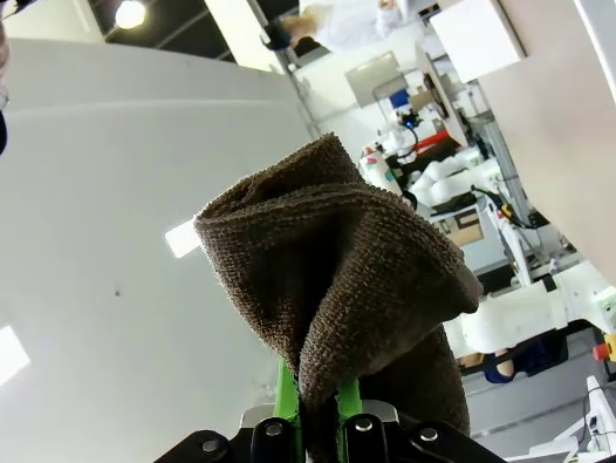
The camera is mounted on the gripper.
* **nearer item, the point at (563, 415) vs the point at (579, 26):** the point at (579, 26)
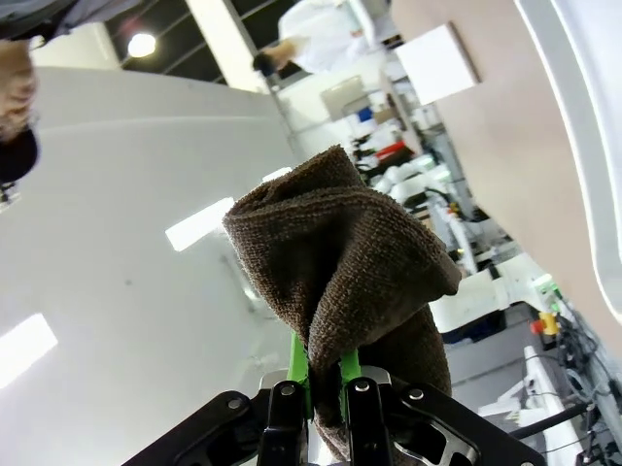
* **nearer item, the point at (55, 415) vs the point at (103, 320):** the point at (55, 415)
